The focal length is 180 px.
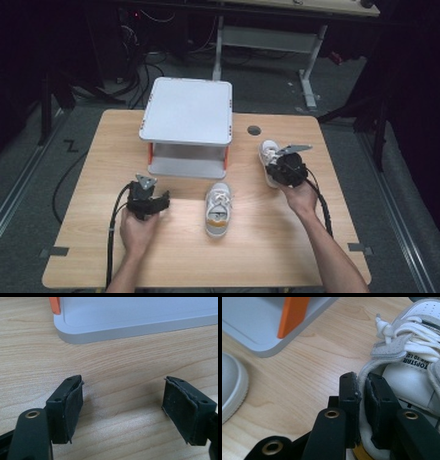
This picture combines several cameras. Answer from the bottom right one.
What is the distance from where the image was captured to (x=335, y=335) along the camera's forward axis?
219 millimetres

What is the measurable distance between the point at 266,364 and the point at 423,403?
6.71 inches

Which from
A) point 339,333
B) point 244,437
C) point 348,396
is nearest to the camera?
point 348,396

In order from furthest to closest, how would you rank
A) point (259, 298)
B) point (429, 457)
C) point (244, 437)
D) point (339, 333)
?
1. point (259, 298)
2. point (339, 333)
3. point (244, 437)
4. point (429, 457)

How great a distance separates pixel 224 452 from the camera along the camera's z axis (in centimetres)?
16.5

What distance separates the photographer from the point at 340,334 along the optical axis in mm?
220

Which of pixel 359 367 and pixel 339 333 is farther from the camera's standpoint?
pixel 339 333

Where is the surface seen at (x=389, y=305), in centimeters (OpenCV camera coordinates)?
(8.2, -10.3, 24.1)

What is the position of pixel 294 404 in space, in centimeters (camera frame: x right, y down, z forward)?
(-3.6, 2.7, 18.1)

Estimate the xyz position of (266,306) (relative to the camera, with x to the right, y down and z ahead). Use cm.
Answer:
(-8.2, -9.3, 23.4)

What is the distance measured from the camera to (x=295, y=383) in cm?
19.3

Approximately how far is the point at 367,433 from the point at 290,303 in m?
0.154

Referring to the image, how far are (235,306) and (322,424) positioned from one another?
0.235 m

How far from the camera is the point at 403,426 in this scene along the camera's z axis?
6.3 centimetres

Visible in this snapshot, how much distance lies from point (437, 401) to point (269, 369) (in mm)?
171

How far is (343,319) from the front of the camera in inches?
9.13

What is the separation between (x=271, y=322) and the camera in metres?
0.220

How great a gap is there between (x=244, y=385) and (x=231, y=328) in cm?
8.4

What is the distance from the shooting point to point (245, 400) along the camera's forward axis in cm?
18.7

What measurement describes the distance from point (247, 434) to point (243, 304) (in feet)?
0.549

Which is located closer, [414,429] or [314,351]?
[414,429]

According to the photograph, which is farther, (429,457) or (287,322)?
(287,322)

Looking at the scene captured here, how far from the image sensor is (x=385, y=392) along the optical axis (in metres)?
0.083
